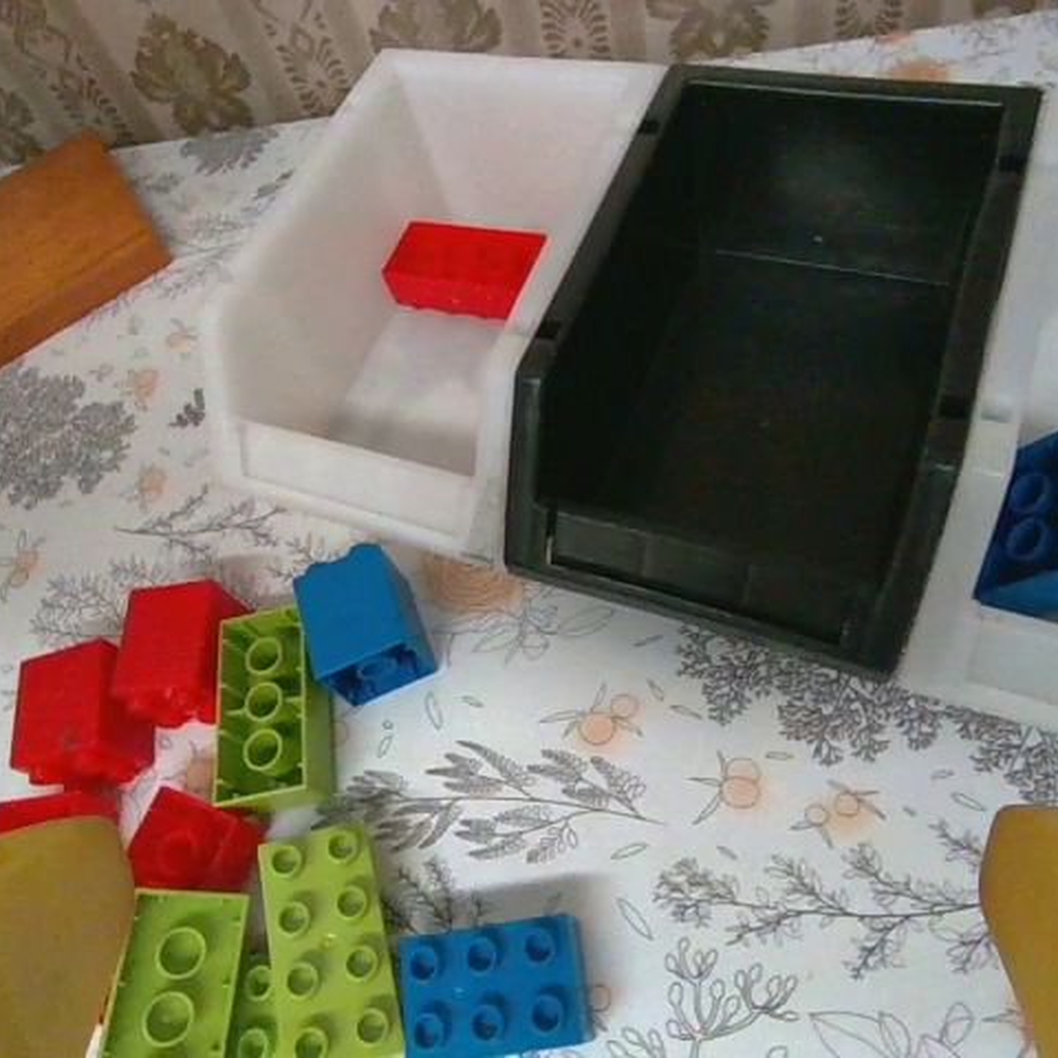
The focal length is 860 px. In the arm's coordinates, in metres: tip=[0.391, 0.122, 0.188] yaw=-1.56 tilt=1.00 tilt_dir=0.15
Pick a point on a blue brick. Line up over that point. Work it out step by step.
Blue brick: pixel (488, 990)
Where the gripper would land: (689, 968)
Offset right in the image ≈ -0.052 m
Offset up in the image ≈ -0.005 m
Image right, in the arm's axes = (cos(yaw), sin(yaw)) = (cos(-1.56), sin(-1.56)) = (0.011, -1.000)
Image up, in the arm's axes = (-sin(yaw), cos(yaw)) = (1.000, 0.011)
Move = offset right * image right + offset up * image up = -0.052 * (0.011, -1.000) + (-0.005) * (1.000, 0.011) = (-0.006, 0.052) m
New position = tip + move = (0.391, 0.122) + (-0.006, 0.052) = (0.385, 0.174) m
Length of the move = sqrt((-0.006)^2 + 0.052^2) = 0.052 m
Lined up already (within 0.02 m)? 0.052 >= 0.02, so no
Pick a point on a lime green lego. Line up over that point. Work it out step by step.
Lime green lego: pixel (331, 970)
Where the gripper would land: (689, 968)
Offset right in the image ≈ -0.095 m
Offset up in the image ≈ 0.000 m
Image right, in the arm's axes = (cos(yaw), sin(yaw)) = (cos(-1.56), sin(-1.56)) = (0.011, -1.000)
Image up, in the arm's axes = (-sin(yaw), cos(yaw)) = (1.000, 0.011)
Move = offset right * image right + offset up * image up = -0.095 * (0.011, -1.000) + 0.000 * (1.000, 0.011) = (-0.001, 0.095) m
New position = tip + move = (0.391, 0.122) + (-0.001, 0.095) = (0.390, 0.217) m
Length of the move = sqrt((-0.001)^2 + 0.095^2) = 0.095 m
Lined up already (within 0.02 m)? 0.095 >= 0.02, so no
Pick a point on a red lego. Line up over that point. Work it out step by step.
Red lego: pixel (166, 677)
Where the gripper would land: (689, 968)
Offset right in the image ≈ -0.158 m
Offset up in the image ≈ 0.087 m
Image right, in the arm's axes = (cos(yaw), sin(yaw)) = (cos(-1.56), sin(-1.56)) = (0.011, -1.000)
Image up, in the arm's axes = (-sin(yaw), cos(yaw)) = (1.000, 0.011)
Move = offset right * image right + offset up * image up = -0.158 * (0.011, -1.000) + 0.087 * (1.000, 0.011) = (0.085, 0.159) m
New position = tip + move = (0.391, 0.122) + (0.085, 0.159) = (0.476, 0.281) m
Length of the move = sqrt(0.085^2 + 0.159^2) = 0.180 m
Lined up already (within 0.02 m)? 0.180 >= 0.02, so no
